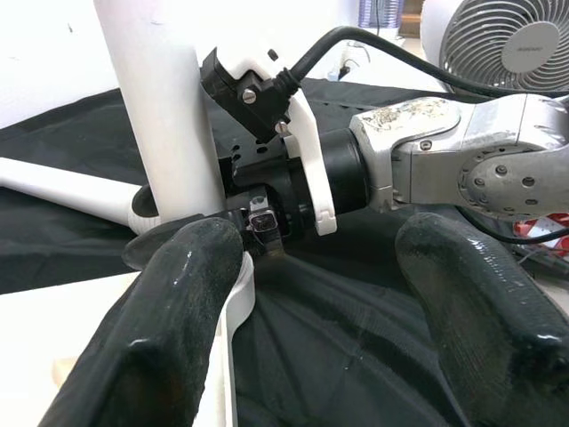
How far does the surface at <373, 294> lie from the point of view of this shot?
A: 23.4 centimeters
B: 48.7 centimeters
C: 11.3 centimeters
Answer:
A
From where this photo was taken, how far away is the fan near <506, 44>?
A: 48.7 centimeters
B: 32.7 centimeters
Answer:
A
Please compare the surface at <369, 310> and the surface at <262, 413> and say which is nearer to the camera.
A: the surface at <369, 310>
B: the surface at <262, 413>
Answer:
B
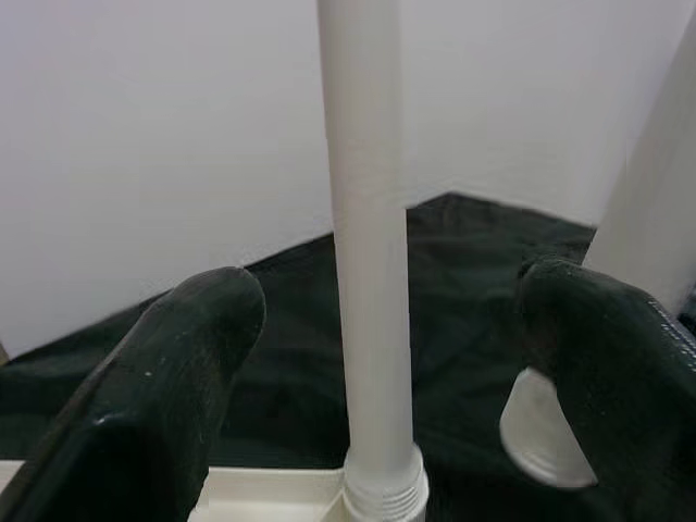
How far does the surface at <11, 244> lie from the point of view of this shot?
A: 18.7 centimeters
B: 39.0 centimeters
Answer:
B
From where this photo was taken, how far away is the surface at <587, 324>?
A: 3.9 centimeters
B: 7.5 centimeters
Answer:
B
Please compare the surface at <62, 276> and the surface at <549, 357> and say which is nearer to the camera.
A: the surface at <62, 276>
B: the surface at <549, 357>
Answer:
B
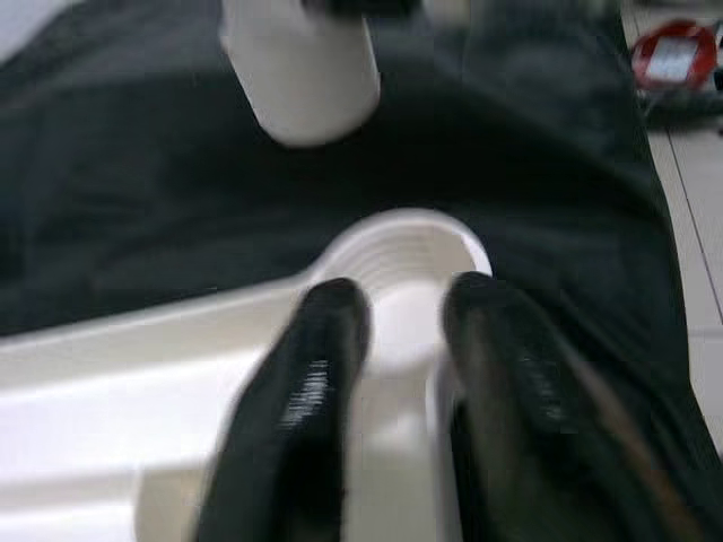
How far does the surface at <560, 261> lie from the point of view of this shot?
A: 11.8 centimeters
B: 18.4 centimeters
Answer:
B
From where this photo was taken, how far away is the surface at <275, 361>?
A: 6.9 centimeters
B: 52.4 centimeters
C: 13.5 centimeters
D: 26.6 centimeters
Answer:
A
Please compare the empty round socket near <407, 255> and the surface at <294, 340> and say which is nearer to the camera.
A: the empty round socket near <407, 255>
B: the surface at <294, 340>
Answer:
B
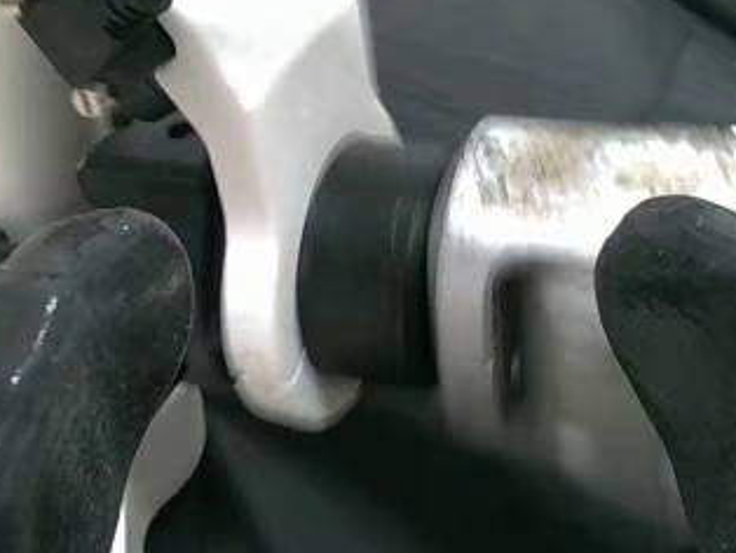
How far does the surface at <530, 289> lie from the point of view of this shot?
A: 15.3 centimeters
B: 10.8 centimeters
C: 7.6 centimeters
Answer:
A
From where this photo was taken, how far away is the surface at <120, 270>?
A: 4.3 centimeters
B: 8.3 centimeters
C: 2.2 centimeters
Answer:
B
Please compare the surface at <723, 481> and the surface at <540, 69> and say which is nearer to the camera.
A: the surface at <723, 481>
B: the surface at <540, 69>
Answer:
A
